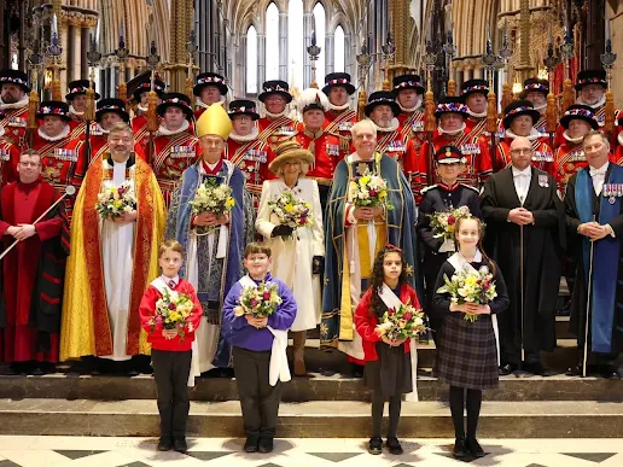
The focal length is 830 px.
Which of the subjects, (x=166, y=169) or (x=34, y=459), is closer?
(x=34, y=459)

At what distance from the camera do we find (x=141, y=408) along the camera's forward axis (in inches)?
225

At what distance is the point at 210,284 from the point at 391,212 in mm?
1383

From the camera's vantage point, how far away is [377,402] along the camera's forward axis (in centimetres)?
523

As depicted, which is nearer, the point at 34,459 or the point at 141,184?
the point at 34,459

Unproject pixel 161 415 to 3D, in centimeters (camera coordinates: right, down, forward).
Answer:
(-94, 114, 521)

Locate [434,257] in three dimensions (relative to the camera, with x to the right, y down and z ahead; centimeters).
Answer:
(87, 17, 593)

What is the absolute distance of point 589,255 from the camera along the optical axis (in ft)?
19.7

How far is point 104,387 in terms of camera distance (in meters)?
5.93

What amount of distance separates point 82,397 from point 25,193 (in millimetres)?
1544

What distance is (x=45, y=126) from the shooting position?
23.4 ft

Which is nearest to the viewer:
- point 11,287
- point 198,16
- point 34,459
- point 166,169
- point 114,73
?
point 34,459

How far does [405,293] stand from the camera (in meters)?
5.20

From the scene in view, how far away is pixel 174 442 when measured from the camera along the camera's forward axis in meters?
5.28

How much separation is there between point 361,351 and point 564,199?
1.88 meters

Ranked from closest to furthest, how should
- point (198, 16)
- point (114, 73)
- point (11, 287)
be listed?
point (11, 287) → point (114, 73) → point (198, 16)

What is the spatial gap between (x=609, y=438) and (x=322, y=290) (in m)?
2.19

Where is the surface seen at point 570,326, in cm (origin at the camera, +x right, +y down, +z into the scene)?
(188, 68, 610)

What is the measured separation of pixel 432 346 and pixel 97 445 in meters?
2.54

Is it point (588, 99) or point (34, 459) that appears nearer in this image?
point (34, 459)

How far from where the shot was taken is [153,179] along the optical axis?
6.21 metres

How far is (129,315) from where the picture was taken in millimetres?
5995

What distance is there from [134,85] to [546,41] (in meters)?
6.81
